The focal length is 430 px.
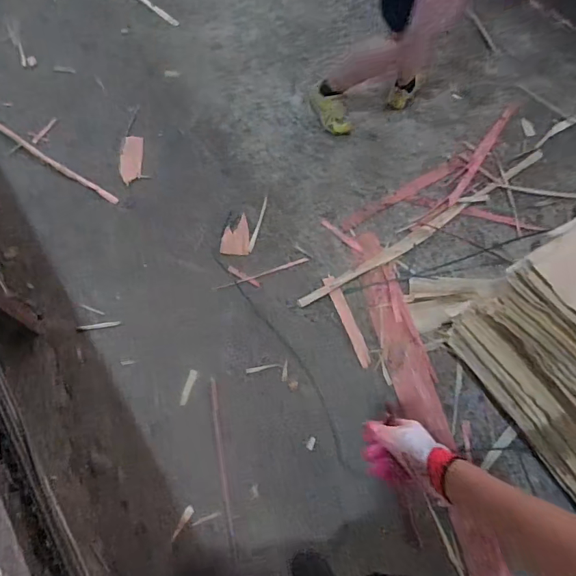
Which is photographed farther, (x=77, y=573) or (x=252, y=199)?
(x=252, y=199)

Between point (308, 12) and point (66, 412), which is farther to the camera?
point (308, 12)

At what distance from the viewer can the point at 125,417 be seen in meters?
1.35

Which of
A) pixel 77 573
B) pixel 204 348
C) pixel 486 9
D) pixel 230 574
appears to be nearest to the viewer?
pixel 77 573

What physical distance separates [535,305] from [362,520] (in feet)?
2.65

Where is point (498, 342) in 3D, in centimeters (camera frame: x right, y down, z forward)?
(58.4, 15.2, 127.3)

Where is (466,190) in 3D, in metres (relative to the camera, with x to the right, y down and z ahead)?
(0.717, -0.397, 1.821)

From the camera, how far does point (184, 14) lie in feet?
6.48

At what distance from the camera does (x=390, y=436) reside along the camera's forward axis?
0.65 meters

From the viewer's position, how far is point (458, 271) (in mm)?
1700

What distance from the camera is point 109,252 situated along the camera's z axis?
5.054 feet

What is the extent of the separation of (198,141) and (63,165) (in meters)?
0.53

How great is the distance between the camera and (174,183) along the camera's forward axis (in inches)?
65.43

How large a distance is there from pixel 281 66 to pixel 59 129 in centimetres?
96.5

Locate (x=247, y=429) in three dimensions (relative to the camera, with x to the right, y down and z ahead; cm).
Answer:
(-13.5, 46.0, 140.9)

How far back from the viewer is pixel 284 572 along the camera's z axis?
1274mm

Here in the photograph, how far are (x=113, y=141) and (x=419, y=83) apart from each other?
4.296ft

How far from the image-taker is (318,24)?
6.151ft

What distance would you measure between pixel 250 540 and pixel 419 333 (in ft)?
2.86

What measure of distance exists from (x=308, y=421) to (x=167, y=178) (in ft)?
3.42

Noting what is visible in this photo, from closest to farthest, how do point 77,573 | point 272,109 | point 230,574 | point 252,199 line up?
point 77,573 < point 230,574 < point 252,199 < point 272,109

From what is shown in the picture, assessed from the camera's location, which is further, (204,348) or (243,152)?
(243,152)

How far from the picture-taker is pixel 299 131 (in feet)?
5.95
